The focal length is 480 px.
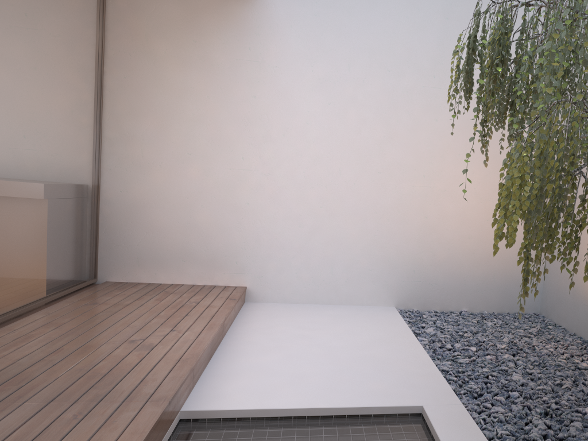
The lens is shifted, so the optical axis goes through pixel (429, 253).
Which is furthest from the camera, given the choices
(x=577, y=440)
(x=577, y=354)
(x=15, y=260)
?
(x=577, y=354)

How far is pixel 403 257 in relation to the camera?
175 inches

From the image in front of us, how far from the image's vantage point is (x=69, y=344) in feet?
7.95

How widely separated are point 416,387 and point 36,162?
2.67 metres

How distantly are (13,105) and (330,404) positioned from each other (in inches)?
95.4

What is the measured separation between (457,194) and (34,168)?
3.07 metres

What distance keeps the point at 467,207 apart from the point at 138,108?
2.83m

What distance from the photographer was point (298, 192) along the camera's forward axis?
4.15 metres

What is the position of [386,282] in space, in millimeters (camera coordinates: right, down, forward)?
(-397, 272, 4435)

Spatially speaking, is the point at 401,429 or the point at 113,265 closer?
the point at 401,429

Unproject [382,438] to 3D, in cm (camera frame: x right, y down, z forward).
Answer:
(-19, 82, 214)

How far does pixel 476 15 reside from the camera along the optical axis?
2.40 m

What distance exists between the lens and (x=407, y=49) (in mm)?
4204

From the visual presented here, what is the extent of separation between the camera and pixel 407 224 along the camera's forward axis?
14.5 ft

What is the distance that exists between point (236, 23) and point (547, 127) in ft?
10.8

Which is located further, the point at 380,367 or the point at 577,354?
the point at 577,354

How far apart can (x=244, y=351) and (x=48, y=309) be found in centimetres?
126

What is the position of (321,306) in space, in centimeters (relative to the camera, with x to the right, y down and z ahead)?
(-94, 47, 424)

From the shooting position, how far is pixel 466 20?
4294 millimetres

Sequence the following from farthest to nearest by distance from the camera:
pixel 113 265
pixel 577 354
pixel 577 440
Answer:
pixel 113 265 → pixel 577 354 → pixel 577 440

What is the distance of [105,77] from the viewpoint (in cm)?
370

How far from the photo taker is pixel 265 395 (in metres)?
2.35

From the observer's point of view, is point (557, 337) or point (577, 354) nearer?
point (577, 354)
